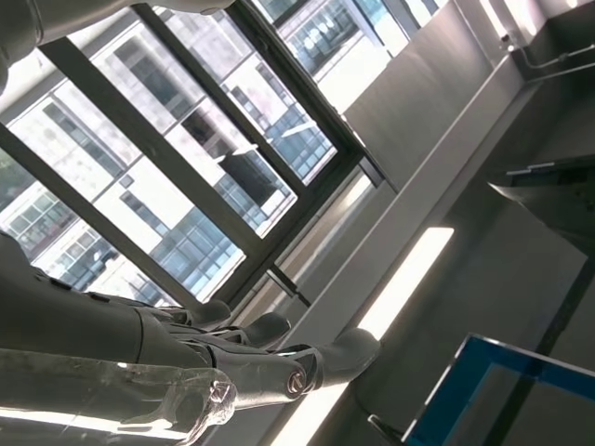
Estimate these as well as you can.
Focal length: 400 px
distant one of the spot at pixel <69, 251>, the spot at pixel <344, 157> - the spot at pixel <344, 157>
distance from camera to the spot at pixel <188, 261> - 3.0 m
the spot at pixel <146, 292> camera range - 2.9 m
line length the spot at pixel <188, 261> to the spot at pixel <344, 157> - 1.6 m
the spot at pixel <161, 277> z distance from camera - 2.9 m
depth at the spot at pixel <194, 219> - 3.0 m
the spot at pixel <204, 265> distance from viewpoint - 3.1 m
